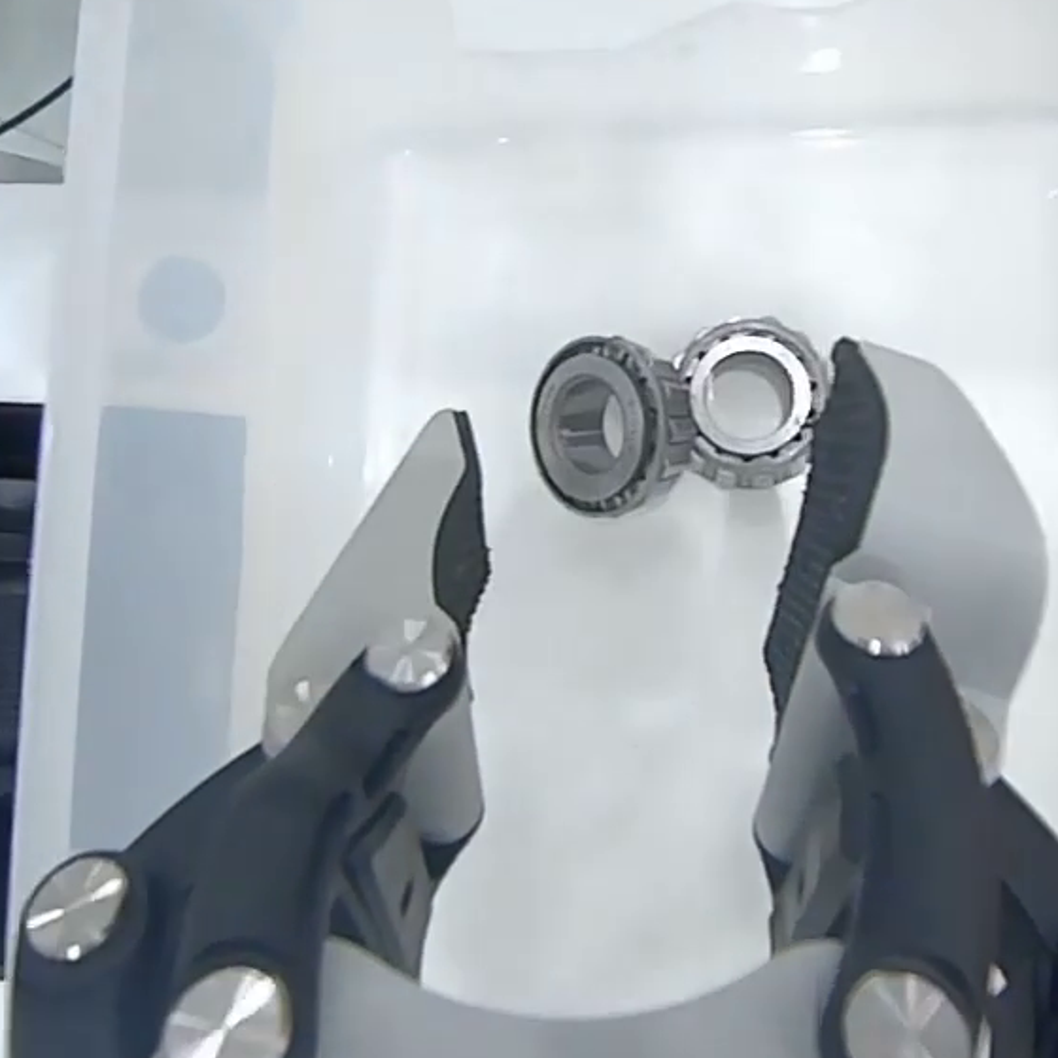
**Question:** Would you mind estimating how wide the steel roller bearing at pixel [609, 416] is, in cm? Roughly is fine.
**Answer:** Close to 3 cm.

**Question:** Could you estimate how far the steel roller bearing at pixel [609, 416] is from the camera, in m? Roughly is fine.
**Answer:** 0.19 m from the camera.

